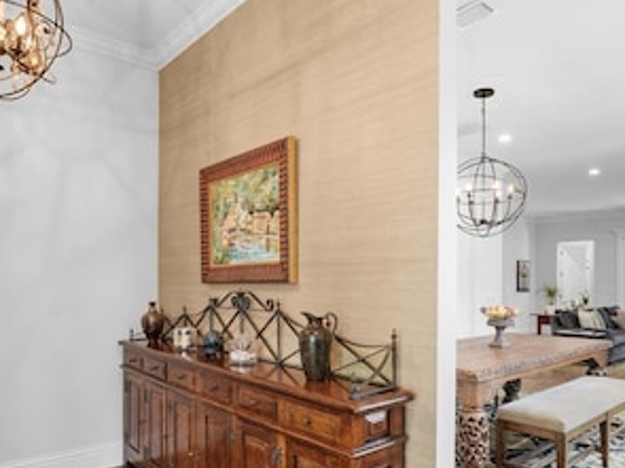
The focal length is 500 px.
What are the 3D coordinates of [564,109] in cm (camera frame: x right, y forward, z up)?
(244, 487, 117)

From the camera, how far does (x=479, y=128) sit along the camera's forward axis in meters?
5.47

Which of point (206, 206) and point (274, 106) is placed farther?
point (206, 206)

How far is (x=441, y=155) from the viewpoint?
1.90 meters

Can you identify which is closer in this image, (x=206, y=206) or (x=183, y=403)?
(x=183, y=403)

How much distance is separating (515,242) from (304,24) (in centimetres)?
1077

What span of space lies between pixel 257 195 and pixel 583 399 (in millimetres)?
2614

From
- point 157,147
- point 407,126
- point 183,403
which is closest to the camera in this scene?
point 407,126

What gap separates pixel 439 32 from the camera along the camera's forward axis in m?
1.93

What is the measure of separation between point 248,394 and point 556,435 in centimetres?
191

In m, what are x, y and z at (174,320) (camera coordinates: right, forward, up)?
(-1.00, 3.67, -0.66)

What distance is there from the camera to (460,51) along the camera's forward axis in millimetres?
3769

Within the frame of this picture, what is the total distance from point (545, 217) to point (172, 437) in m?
11.4

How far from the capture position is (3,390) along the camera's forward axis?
10.7 feet

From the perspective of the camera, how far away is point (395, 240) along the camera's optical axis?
6.63ft

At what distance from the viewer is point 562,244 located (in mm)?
12022

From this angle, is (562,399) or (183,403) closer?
(183,403)

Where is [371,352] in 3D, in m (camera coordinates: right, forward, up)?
(0.26, 2.09, -0.52)

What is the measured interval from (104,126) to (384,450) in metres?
3.14

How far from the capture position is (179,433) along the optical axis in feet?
9.12

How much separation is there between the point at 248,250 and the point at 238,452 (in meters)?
1.11

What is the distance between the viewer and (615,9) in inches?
124

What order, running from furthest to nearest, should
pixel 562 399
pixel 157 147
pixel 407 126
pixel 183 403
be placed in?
pixel 157 147 > pixel 562 399 > pixel 183 403 > pixel 407 126
